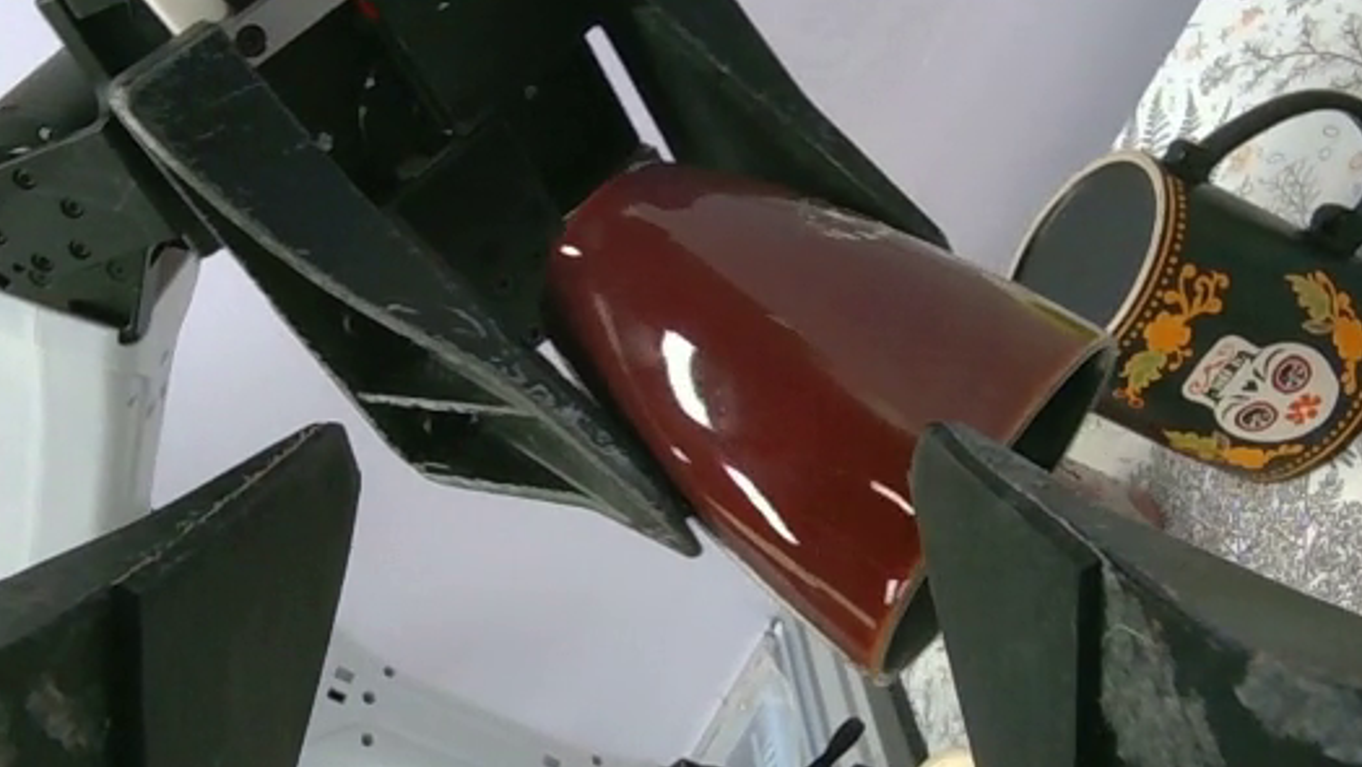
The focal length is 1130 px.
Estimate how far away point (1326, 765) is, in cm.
6.1
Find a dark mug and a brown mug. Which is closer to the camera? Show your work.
Dark mug: pixel (1238, 300), depth ~ 40.9 cm
Brown mug: pixel (770, 326), depth ~ 17.0 cm
Compare the depths: 17.0 < 40.9
Closer: brown mug
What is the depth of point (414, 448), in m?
0.235
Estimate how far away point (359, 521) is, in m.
0.829
